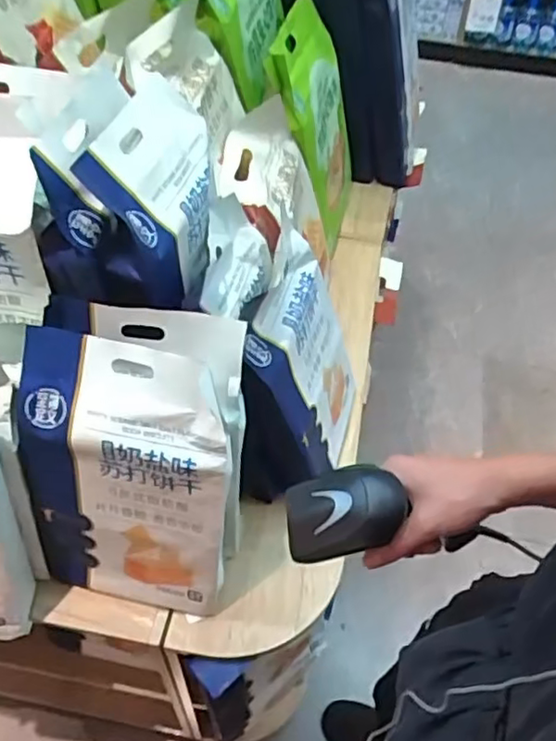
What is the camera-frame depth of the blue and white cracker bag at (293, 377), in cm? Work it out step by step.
Edge pixels: (287, 219), (287, 489)
Real size across the view ≈ 34.9 cm
Apparent size = 489 - 219 = 270 px
Focal length ≈ 630 px
Depth = focal length * real size / apparent size = 630 * 34.9 / 270 = 81.4 cm
